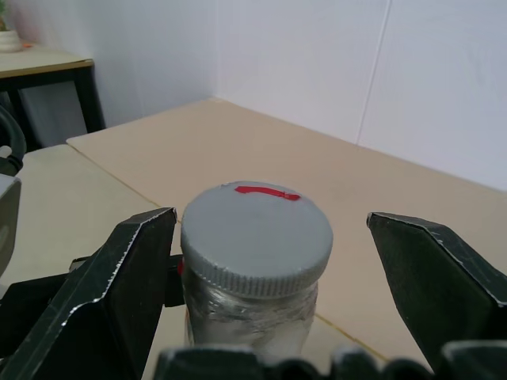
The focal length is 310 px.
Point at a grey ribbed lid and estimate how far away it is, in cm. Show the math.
Location: (255, 234)
Edge pixels: (181, 239), (332, 239)
Span in the image = 332 - 181 = 151 px
Actual span: about 4.2 cm
Depth = focal length * actual span / span in the image = 310 * 4.2 / 151 = 8.6 cm
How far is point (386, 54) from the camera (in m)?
0.523
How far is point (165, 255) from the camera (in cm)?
8.3
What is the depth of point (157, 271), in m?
0.076
